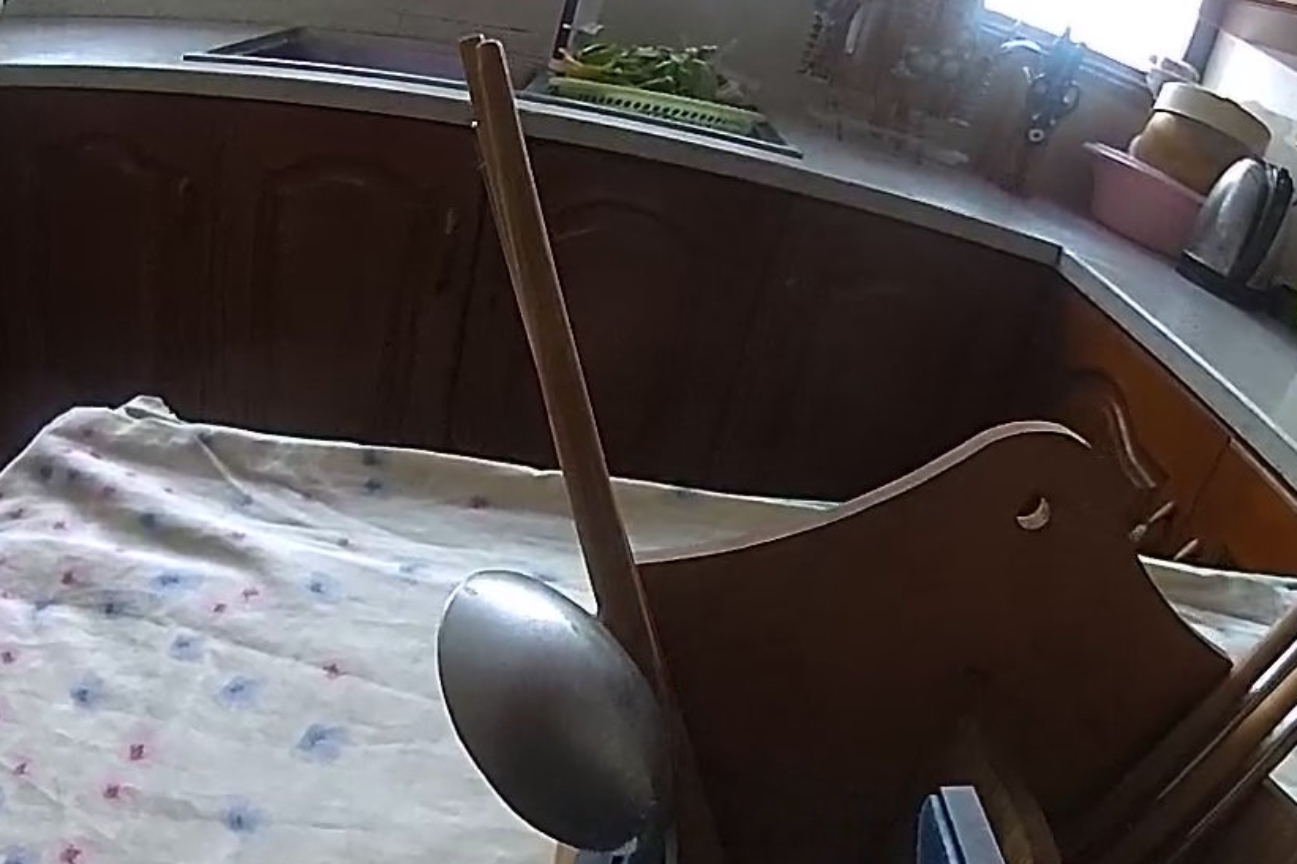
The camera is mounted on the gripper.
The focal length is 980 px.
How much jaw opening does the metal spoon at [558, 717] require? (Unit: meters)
about 0.022 meters
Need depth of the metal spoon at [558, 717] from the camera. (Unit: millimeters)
about 105 millimeters
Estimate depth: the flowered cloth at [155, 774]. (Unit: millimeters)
about 254 millimeters
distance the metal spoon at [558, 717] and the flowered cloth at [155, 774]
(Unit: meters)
about 0.230 meters
